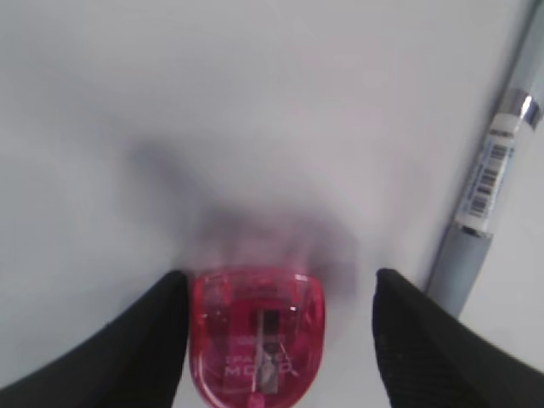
Question: The pink translucent pencil sharpener at pixel (257, 335): nearer than 0.027 m to the end effector's fingertips?
Answer: Yes.

